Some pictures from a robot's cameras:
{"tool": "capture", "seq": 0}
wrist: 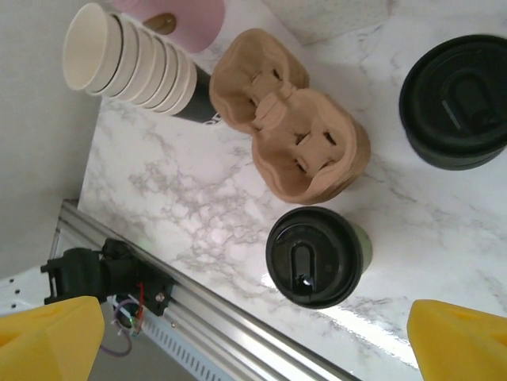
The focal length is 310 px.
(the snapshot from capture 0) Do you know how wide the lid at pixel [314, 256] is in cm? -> Close to 8.8 centimetres.
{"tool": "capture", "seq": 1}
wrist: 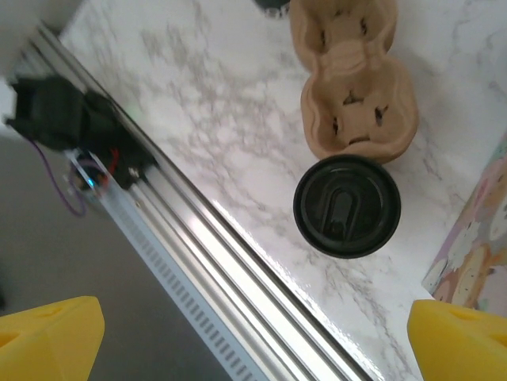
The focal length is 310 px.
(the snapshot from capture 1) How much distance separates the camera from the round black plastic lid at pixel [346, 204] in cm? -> Maybe 25.1 centimetres.
